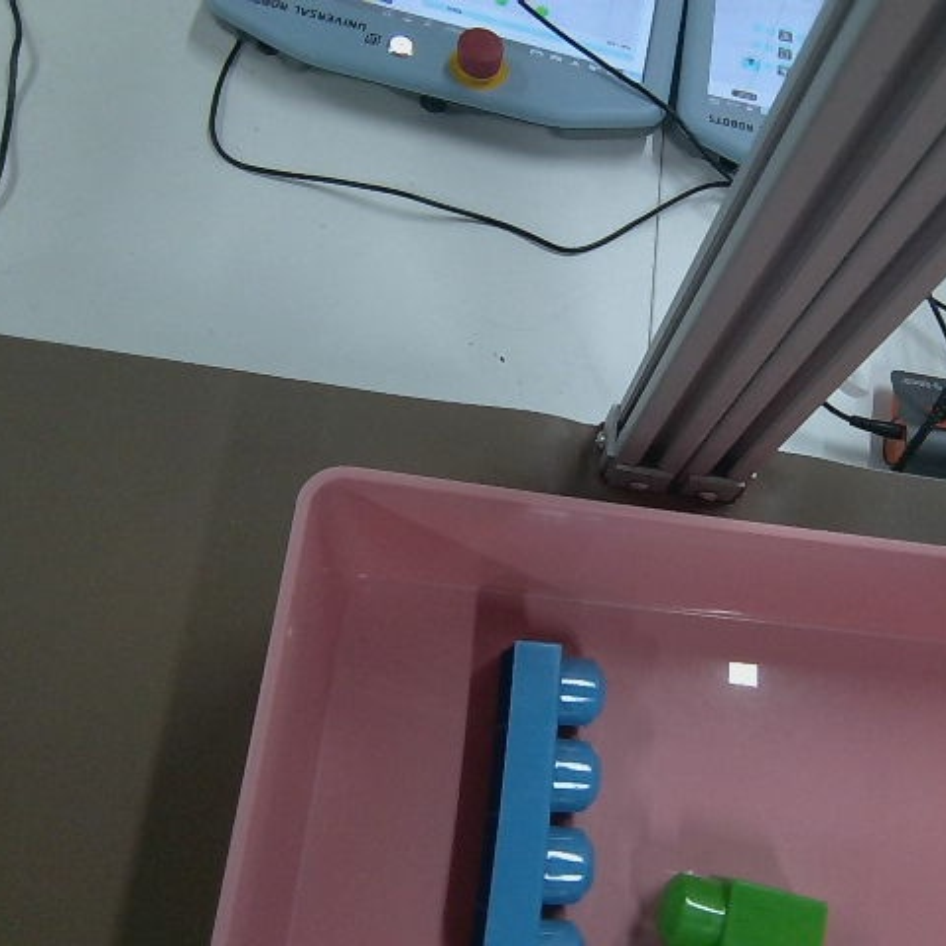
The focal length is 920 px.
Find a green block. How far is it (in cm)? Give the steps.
Pixel: (706, 911)
Opposite edges: (661, 909), (826, 909)
Size in pixels = 826 - 661 = 165 px
Actual size ≈ 6.2 cm
Distance = focal length × actual size / size in pixels = 920 × 6.2 / 165 = 34.6 cm
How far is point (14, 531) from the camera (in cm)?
36.7
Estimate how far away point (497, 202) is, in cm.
60.2
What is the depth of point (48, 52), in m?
0.58
